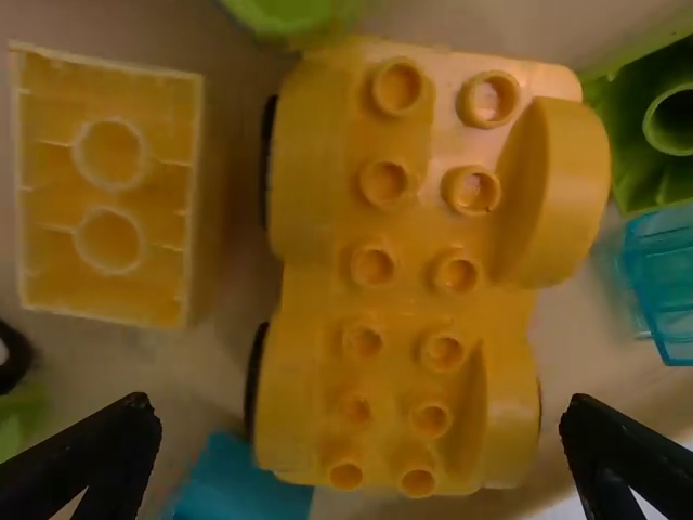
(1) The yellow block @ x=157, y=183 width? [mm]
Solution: about 33 mm
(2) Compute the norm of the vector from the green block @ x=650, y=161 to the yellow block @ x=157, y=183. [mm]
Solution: about 101 mm
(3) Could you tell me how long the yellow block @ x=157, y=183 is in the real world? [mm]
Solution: about 47 mm
